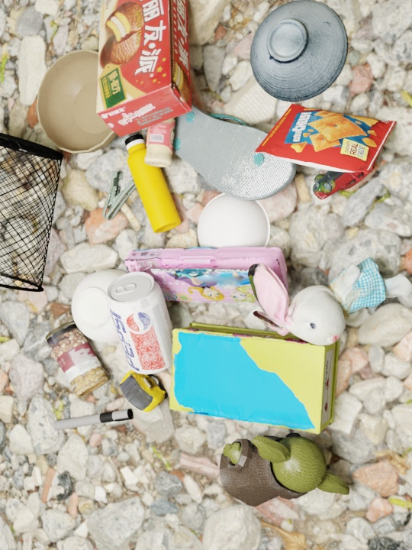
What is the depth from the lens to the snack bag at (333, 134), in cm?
89.4
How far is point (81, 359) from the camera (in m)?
1.046
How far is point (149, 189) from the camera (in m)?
1.002
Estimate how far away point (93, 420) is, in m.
1.082
